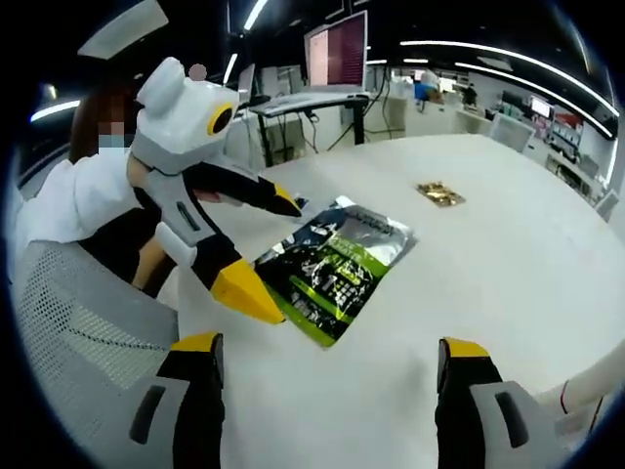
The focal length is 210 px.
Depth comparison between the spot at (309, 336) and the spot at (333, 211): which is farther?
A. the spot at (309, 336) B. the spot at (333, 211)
B
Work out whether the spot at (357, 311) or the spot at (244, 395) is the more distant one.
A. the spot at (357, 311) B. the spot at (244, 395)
A
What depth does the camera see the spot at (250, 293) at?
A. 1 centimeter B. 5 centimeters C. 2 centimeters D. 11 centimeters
D
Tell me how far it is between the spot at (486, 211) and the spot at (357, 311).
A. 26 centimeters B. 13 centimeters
A
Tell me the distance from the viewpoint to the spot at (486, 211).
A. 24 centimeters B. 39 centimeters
A
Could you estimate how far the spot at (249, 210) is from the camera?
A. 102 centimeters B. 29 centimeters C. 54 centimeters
B
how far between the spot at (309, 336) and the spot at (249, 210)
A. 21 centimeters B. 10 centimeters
A
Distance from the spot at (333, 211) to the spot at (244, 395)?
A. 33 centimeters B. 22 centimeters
B
